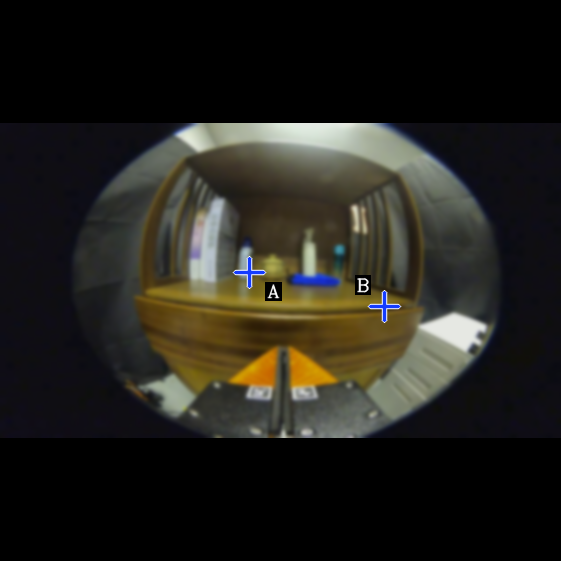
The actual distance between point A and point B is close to 13.9 inches.
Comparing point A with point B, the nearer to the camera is point B.
